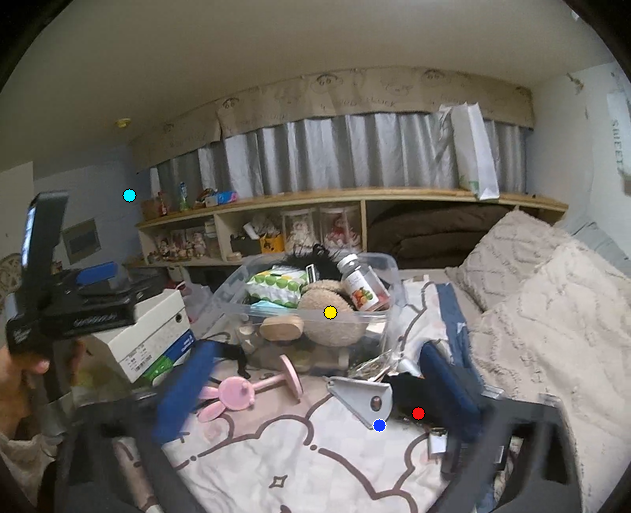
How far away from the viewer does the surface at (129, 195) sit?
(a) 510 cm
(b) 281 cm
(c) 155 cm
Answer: (c) 155 cm
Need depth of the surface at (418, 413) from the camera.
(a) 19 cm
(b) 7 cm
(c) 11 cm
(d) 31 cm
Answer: (d) 31 cm
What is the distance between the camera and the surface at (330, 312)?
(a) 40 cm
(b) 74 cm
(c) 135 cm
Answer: (a) 40 cm
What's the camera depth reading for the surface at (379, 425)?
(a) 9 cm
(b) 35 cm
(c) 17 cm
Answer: (b) 35 cm
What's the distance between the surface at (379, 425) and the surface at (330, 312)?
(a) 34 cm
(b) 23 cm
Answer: (b) 23 cm
